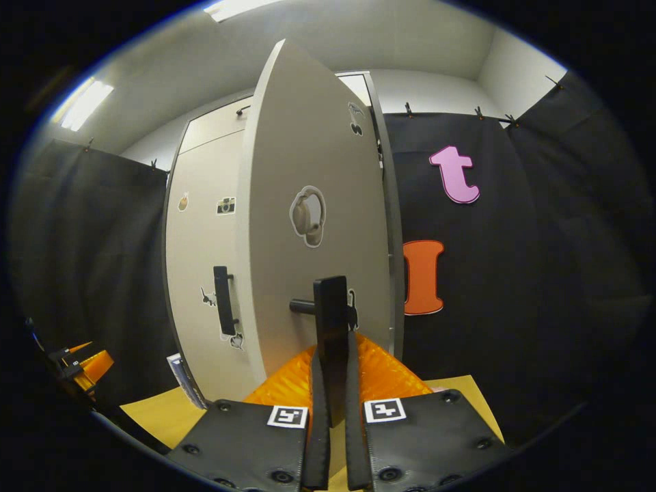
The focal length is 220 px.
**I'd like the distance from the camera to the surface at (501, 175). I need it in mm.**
About 687 mm.

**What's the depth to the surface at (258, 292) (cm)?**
About 11.4 cm.

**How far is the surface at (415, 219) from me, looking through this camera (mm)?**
About 822 mm.

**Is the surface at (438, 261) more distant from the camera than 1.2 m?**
No.

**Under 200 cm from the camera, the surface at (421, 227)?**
Yes.

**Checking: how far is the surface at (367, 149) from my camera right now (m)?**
About 0.303 m.

